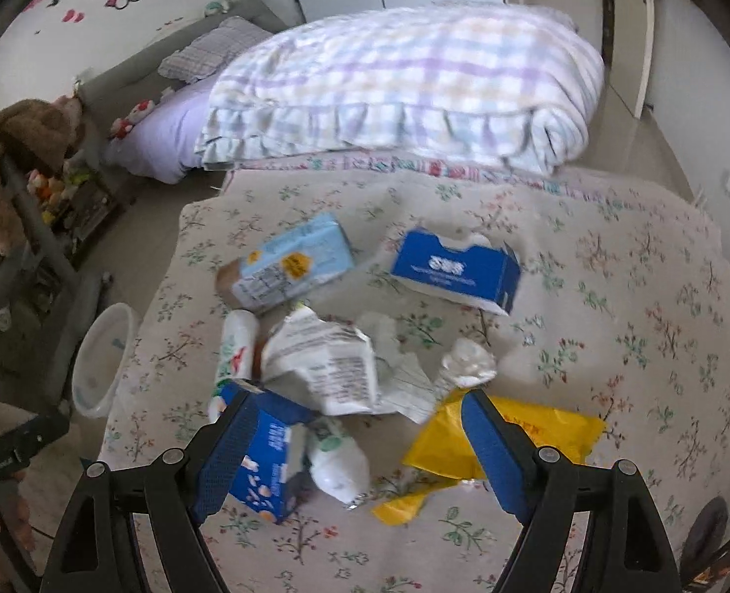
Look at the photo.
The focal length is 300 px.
As for the spot at pixel x=430, y=148 and the spot at pixel x=226, y=368, the farther away is the spot at pixel x=430, y=148.
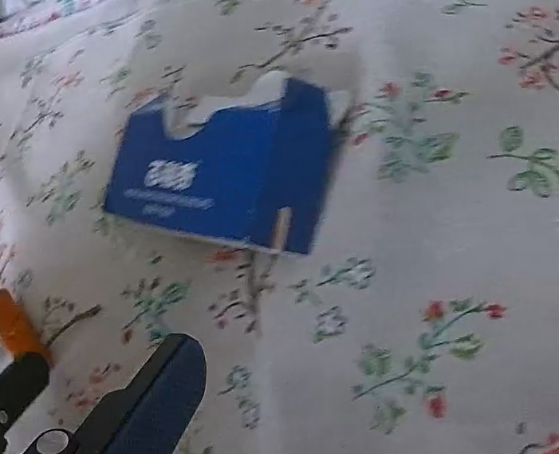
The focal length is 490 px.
As for the spot at pixel x=316, y=327 and the spot at pixel x=34, y=166, the farther away is the spot at pixel x=34, y=166.
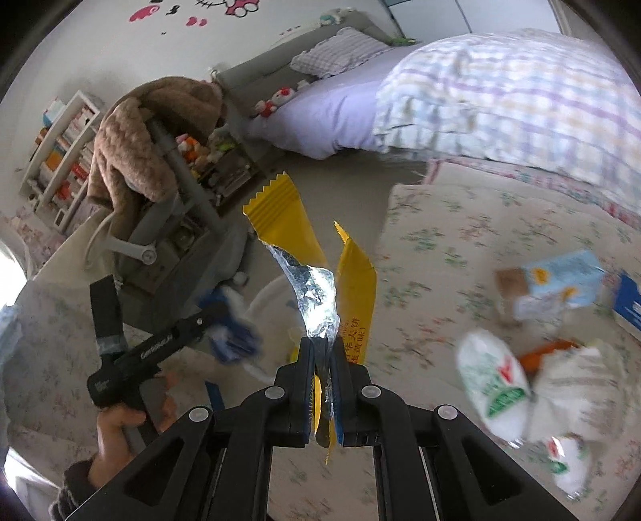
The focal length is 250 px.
As for the spot at pixel x=371, y=366 and the spot at pixel x=152, y=354, the farther away is the spot at pixel x=371, y=366.
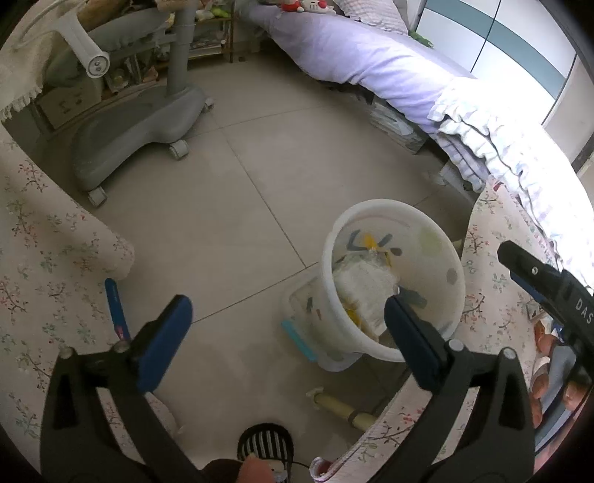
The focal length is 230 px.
As for the spot at pixel x=258, y=156 and the spot at pixel x=232, y=41, the farther away is the spot at pixel x=232, y=41.
